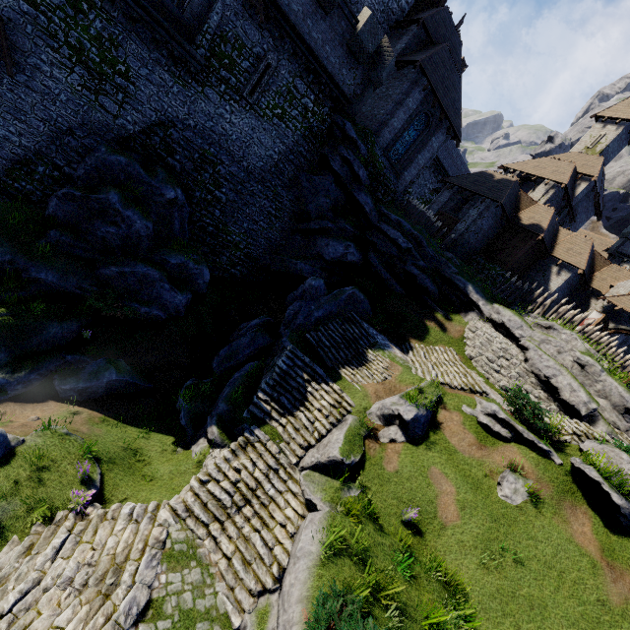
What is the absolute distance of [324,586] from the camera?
24.3 ft

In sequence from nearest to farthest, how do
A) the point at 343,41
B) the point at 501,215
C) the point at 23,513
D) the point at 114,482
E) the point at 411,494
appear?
the point at 23,513
the point at 114,482
the point at 411,494
the point at 343,41
the point at 501,215

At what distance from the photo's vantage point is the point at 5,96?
13.9 m

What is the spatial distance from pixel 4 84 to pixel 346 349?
769 inches

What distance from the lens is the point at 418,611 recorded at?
27.5 ft

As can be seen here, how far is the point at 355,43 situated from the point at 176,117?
10673mm

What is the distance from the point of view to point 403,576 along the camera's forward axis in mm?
9031

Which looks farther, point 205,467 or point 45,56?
point 45,56

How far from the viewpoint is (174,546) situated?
8500 millimetres

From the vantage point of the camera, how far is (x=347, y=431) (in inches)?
483

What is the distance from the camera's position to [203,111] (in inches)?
673

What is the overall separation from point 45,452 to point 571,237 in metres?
38.0

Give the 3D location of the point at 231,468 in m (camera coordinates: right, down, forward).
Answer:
(-2.83, 5.21, 10.73)

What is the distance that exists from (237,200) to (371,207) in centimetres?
915

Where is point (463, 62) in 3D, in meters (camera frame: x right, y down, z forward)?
(13.89, -23.67, 29.53)

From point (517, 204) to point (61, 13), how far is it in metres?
32.6

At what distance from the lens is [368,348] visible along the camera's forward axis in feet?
58.0

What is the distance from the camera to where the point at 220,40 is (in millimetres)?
15727

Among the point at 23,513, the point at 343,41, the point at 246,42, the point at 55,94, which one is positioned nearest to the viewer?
the point at 23,513

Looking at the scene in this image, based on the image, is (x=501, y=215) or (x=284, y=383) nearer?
(x=284, y=383)

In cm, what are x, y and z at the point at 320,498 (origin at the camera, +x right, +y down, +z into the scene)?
(17, 591, 1015)

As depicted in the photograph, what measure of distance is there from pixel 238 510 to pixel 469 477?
27.9 ft

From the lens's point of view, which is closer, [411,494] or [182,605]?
[182,605]
